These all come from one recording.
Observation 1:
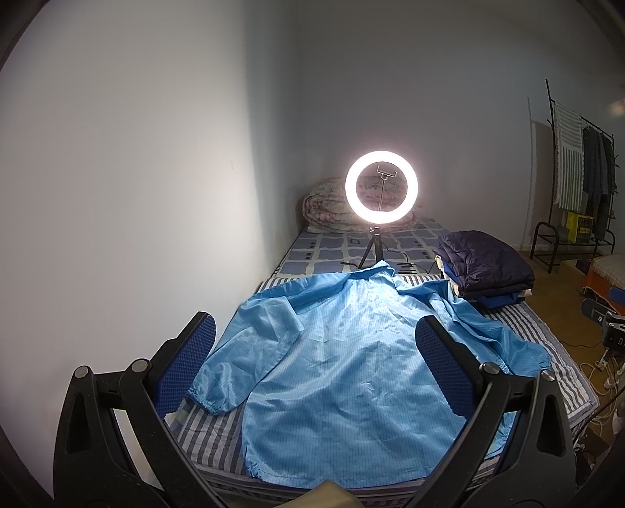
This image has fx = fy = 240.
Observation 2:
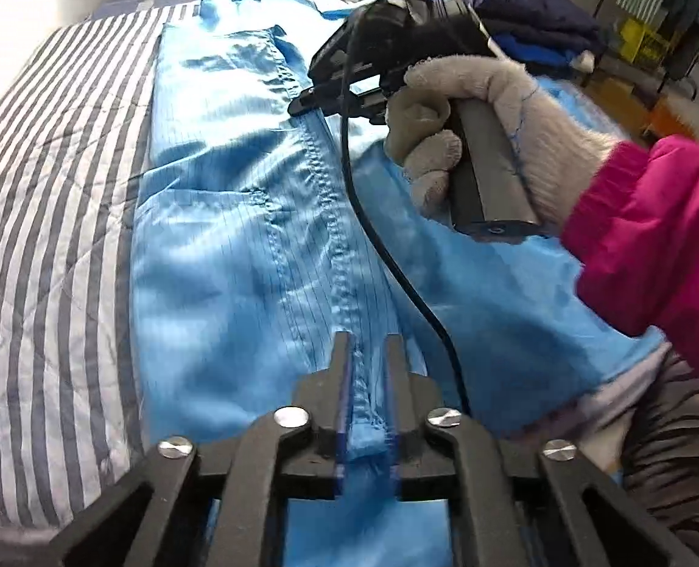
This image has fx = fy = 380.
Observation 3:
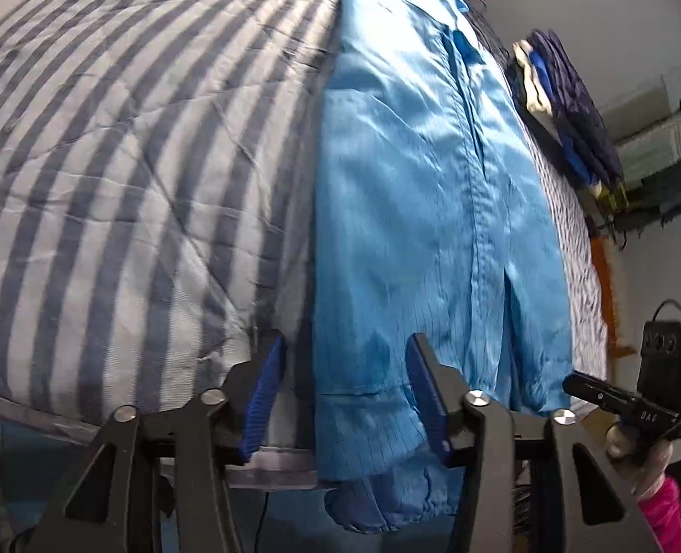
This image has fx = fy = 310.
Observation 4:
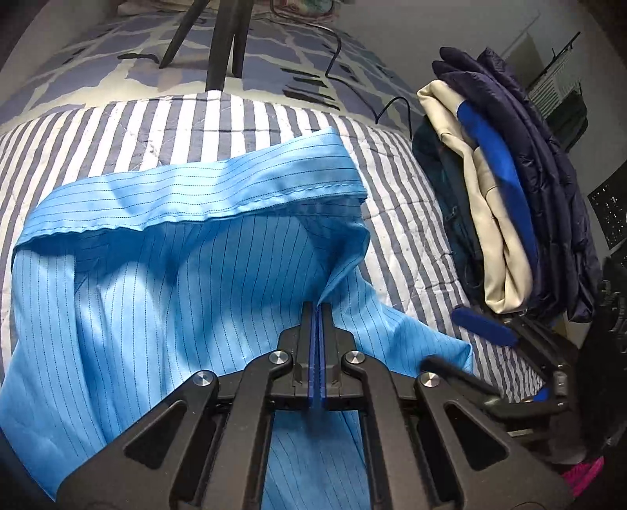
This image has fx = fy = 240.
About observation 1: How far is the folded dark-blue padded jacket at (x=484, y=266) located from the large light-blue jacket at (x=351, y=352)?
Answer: 46.8 centimetres
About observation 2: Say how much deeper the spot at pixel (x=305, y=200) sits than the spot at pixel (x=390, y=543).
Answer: 10.0 centimetres
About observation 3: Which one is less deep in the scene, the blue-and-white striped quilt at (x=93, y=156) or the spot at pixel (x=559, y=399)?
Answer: the blue-and-white striped quilt at (x=93, y=156)
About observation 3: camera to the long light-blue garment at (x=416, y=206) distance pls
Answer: 18.0 centimetres
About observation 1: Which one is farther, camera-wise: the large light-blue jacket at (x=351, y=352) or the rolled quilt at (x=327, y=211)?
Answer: the rolled quilt
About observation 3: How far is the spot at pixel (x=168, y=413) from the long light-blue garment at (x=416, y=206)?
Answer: 16.5 centimetres
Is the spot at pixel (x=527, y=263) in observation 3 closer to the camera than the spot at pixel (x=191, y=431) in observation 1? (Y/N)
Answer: Y
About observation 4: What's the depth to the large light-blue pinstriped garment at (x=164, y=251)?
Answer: 10.1 centimetres
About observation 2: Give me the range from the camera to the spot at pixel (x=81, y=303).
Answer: 19.2 centimetres
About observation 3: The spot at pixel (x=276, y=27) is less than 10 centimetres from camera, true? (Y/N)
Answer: N
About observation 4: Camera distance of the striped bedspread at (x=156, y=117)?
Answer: 14.6 centimetres
